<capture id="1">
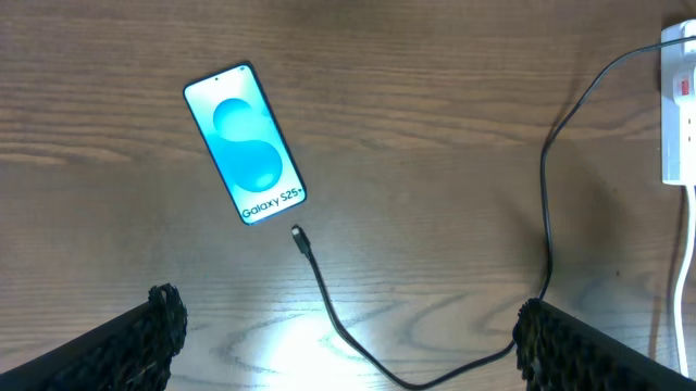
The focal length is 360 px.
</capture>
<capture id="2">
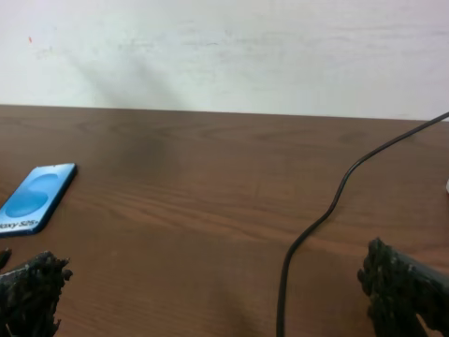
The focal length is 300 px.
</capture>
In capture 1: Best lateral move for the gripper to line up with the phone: left.
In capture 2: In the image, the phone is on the left.
